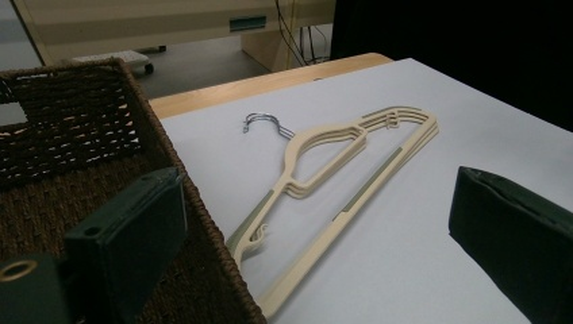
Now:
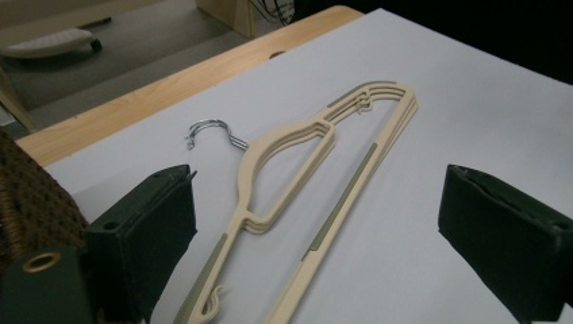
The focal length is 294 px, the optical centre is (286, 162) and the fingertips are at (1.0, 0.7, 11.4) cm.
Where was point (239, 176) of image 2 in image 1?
[286, 154]
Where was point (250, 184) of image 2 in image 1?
[294, 160]
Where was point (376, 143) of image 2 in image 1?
[401, 148]
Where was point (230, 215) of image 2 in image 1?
[276, 179]
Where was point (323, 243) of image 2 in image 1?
[352, 209]
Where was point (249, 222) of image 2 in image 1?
[291, 186]
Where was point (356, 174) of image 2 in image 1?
[382, 166]
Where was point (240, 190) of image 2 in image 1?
[286, 163]
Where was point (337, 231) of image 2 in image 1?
[363, 205]
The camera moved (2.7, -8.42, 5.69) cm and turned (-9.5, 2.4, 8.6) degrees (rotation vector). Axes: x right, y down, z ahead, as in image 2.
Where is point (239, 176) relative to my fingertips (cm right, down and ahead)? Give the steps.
Same point in image 1: (286, 154)
Lens distortion: small
With the camera's turn undone = (286, 154) rotated by (9.5, -2.4, -8.6) degrees = (269, 106)
Shift in y = 106 − 176 = -70 px
Pixels from centre = 106 − 162 = -56 px
Depth = (focal length × move down − pixels from centre × move ahead) ÷ shift = (294 × (-8.42) − (-56) × 5.69) ÷ (-70) = (-2475.48 − (-318.64)) ÷ (-70) = -2156.84 ÷ (-70) = 30.8 cm
Right of the camera = (x − centre x) × depth ÷ focal length = (239 − 286) × 30.8 ÷ 294 = -4.9 cm
Down from the camera = (y − centre y) × depth ÷ focal length = (176 − 162) × 30.8 ÷ 294 = 1.5 cm
Offset = (right, down, depth) − fingertips = (-4.9, 1.5, 30.8) − (1.0, 0.7, 11.4) = (-5.9, 0.8, 19.4) cm
Between the fingers? no
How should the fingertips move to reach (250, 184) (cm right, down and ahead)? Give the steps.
Same point in image 1: (294, 160)
Lens distortion: small
With the camera's turn undone = (294, 160) rotated by (9.5, -2.4, -8.6) degrees = (278, 111)
Shift in y = 111 − 184 = -73 px
Pixels from centre = 111 − 162 = -51 px
Depth = (focal length × move down − pixels from centre × move ahead) ÷ shift = (294 × (-8.42) − (-51) × 5.69) ÷ (-73) = (-2475.48 − (-290.19)) ÷ (-73) = -2185.29 ÷ (-73) = 29.9 cm
Right of the camera = (x − centre x) × depth ÷ focal length = (250 − 286) × 29.9 ÷ 294 = -3.7 cm
Down from the camera = (y − centre y) × depth ÷ focal length = (184 − 162) × 29.9 ÷ 294 = 2.2 cm
Offset = (right, down, depth) − fingertips = (-3.7, 2.2, 29.9) − (1.0, 0.7, 11.4) = (-4.7, 1.5, 18.5) cm
Between the fingers? no
